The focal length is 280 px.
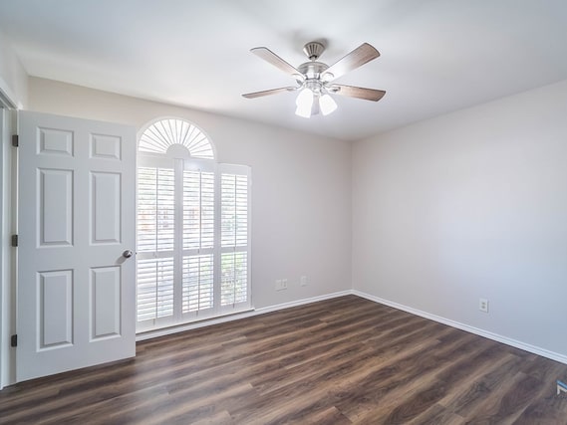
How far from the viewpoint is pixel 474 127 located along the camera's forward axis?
2.98 m

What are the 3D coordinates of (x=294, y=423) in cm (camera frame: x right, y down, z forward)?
(7, 132, 175)

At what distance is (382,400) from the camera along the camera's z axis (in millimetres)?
1949

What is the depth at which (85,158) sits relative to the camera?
242cm

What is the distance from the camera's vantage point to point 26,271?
2.24 meters

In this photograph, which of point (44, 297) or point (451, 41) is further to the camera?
point (44, 297)

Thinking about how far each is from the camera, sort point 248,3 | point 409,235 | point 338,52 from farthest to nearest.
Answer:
1. point 409,235
2. point 338,52
3. point 248,3

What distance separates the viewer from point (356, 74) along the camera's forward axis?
237 centimetres

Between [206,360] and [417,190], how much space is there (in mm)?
3086

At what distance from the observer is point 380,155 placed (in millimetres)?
4083

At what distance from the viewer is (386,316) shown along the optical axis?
11.5 feet

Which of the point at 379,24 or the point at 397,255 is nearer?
the point at 379,24

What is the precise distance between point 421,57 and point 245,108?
6.04 feet

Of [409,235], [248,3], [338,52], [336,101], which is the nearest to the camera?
[248,3]

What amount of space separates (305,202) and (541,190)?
102 inches

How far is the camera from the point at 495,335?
2.80 metres

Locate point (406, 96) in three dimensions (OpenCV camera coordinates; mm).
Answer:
(1234, -1171, 2766)

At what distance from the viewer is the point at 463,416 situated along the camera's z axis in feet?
5.85

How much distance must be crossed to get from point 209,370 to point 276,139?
9.09ft

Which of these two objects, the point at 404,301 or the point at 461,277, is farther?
the point at 404,301

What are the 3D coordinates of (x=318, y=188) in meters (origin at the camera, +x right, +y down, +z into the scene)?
(0.53, -0.36, 4.19)

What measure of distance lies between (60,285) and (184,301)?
1.15 metres

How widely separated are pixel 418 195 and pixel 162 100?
3210 mm
